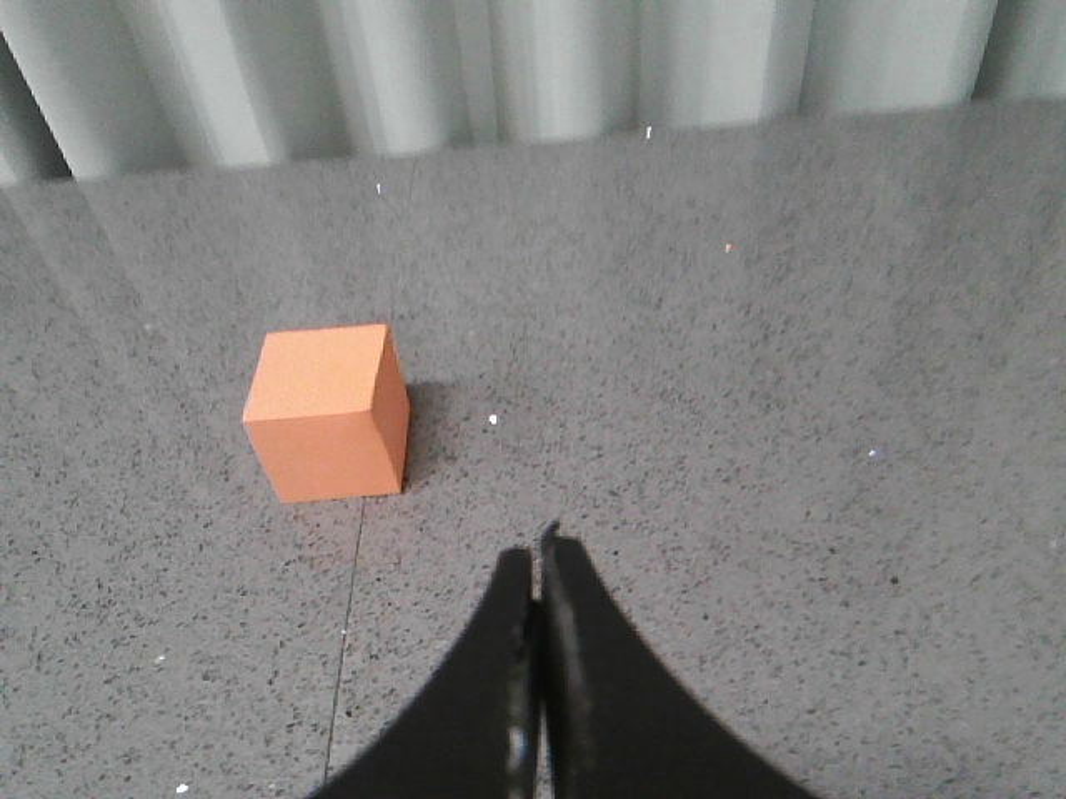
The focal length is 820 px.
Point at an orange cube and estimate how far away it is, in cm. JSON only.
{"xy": [327, 408], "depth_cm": 36.9}
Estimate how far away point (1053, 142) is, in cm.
59.7
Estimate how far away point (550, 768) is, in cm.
9.7
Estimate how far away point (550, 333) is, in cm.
48.6
